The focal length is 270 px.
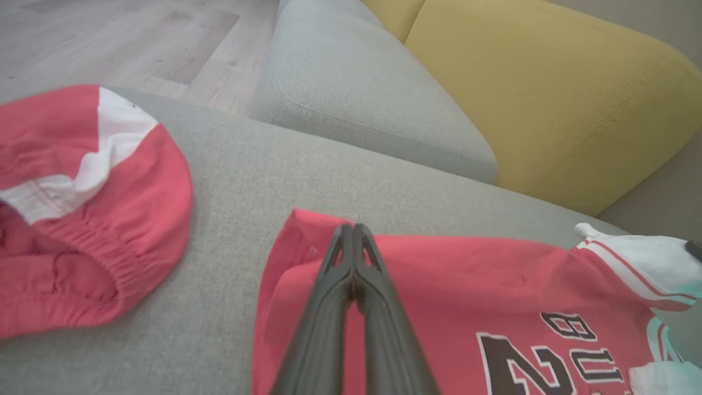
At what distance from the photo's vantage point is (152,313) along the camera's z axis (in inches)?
5.33

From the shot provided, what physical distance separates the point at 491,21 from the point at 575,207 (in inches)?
24.22

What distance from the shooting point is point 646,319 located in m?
0.25

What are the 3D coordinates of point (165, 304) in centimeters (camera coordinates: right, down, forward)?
(-9.9, 5.1, 14.0)

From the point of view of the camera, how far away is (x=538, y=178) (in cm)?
61.3

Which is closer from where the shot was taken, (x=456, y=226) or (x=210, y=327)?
(x=210, y=327)

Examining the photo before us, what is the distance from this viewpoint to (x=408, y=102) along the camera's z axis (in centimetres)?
58.5

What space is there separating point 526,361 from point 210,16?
7.113ft

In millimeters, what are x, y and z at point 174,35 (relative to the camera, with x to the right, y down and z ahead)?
(-838, -825, 1228)

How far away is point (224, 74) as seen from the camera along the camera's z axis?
1.14 metres

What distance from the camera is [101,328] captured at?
0.12m

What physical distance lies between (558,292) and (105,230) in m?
0.31

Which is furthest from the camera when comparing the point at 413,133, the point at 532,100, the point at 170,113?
the point at 532,100

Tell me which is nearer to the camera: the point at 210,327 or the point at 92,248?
the point at 92,248

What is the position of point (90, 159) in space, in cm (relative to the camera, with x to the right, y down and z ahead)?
(-15.2, -2.9, 14.9)

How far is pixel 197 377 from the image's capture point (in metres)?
0.12

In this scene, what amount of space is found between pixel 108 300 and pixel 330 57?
62.9 centimetres

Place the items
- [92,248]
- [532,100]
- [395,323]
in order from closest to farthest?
[395,323] < [92,248] < [532,100]

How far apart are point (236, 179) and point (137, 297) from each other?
118 millimetres

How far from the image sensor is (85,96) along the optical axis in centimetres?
17.9

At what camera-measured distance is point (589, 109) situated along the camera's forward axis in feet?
1.72

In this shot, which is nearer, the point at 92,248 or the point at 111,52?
the point at 92,248

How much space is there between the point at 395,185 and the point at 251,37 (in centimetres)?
176.6
